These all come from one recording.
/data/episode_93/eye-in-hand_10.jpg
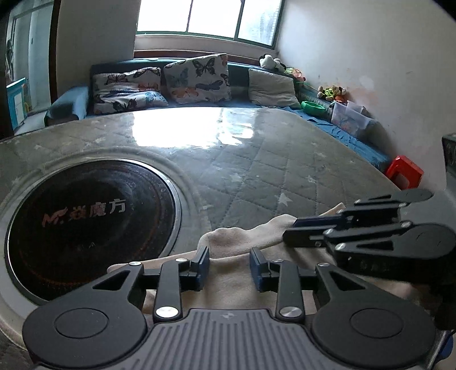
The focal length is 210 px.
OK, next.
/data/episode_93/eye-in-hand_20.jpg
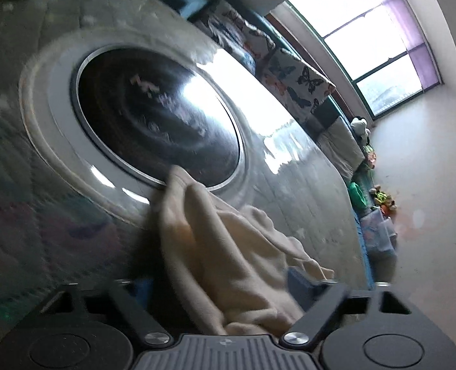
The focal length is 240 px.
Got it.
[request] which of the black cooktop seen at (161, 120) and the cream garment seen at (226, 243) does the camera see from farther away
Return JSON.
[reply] {"estimate": "black cooktop"}
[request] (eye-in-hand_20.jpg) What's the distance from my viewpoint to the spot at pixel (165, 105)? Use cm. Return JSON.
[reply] {"estimate_cm": 24.3}
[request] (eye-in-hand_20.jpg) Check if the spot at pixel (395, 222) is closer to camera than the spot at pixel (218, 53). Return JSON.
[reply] {"estimate": false}
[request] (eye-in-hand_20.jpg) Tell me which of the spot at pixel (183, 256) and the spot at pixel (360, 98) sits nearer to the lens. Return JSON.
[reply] {"estimate": "spot at pixel (183, 256)"}
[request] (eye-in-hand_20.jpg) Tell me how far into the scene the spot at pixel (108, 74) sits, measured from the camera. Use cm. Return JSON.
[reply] {"estimate_cm": 20.5}
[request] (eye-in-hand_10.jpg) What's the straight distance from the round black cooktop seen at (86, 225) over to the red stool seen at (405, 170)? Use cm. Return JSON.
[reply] {"estimate_cm": 191.8}
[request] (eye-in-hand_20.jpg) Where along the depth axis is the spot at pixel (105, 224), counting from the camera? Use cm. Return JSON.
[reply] {"estimate_cm": 13.6}
